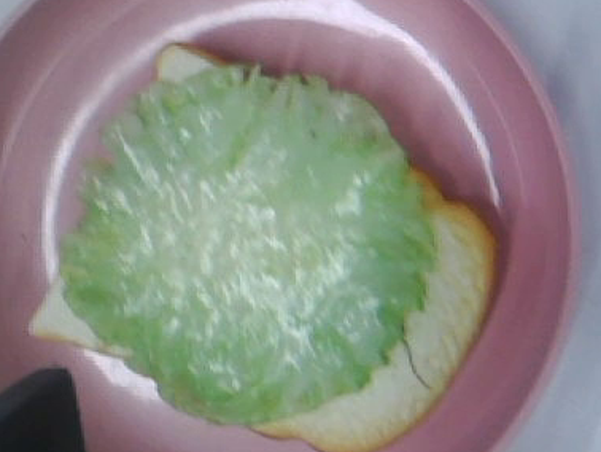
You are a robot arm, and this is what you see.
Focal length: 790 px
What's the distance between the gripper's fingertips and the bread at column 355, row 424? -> ~14.3 centimeters.
